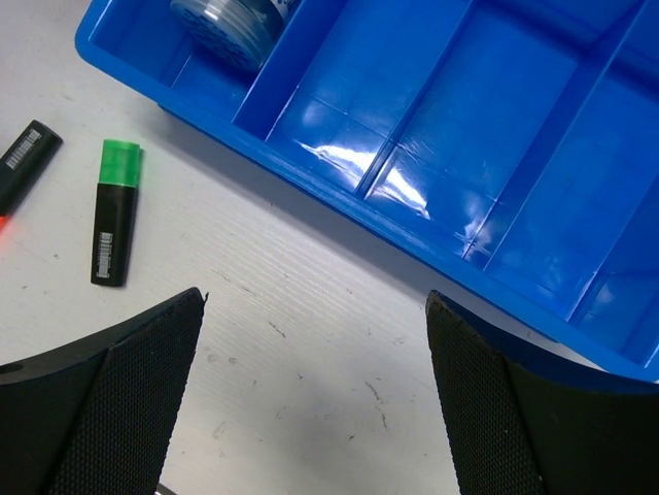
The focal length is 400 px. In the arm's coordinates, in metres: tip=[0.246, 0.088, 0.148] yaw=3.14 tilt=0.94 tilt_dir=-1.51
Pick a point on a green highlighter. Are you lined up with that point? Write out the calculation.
Green highlighter: at (122, 157)
Where the gripper would land if lowered vertically: (336, 286)
Gap right in the picture ~ -0.154 m
Gap up in the picture ~ 0.091 m
Picture right, in the arm's axes = (cos(yaw), sin(yaw)) = (cos(3.14), sin(3.14)) = (-1.000, 0.002)
Picture up, in the arm's axes = (-sin(yaw), cos(yaw)) = (-0.002, -1.000)
Move = gap right * picture right + gap up * picture up = -0.154 * (-1.000, 0.002) + 0.091 * (-0.002, -1.000) = (0.154, -0.091) m
Target = tip + move = (0.246, 0.088) + (0.154, -0.091) = (0.400, -0.003) m
Length of the move = sqrt(0.154**2 + (-0.091)**2) = 0.179 m
Lined up (within 0.02 m)? 0.179 >= 0.02, so no
